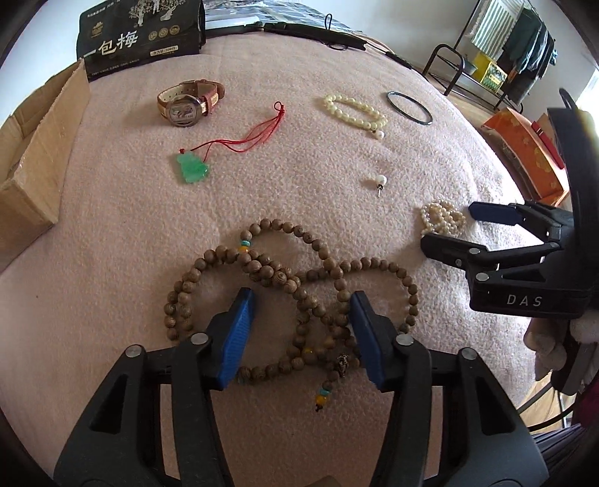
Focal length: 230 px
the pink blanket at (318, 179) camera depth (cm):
16
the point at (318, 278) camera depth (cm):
12
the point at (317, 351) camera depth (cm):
10
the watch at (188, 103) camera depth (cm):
15
